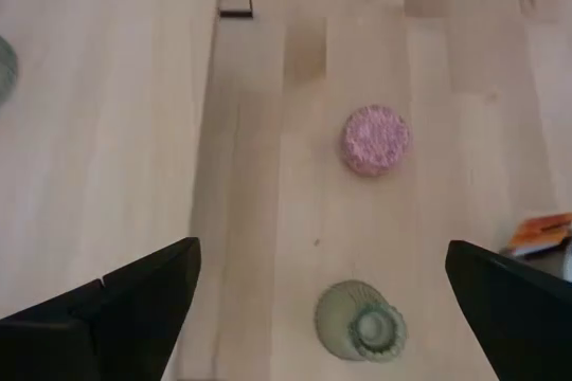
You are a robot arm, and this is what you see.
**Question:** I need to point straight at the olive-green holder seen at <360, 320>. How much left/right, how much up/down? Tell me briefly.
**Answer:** I'd say 1.5 inches right and 4.2 inches down.

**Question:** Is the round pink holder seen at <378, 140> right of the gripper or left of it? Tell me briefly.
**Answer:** I'd say right.

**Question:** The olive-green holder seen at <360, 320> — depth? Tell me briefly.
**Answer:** I'd say 9.2 inches.

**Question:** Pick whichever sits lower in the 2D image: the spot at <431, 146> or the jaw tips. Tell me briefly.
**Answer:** In the 2D image, the jaw tips appear lower than the spot at <431, 146>.

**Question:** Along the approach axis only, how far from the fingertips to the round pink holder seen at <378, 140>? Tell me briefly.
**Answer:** Around 8.7 inches to go.

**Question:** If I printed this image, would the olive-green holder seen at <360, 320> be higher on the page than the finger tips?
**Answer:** No.

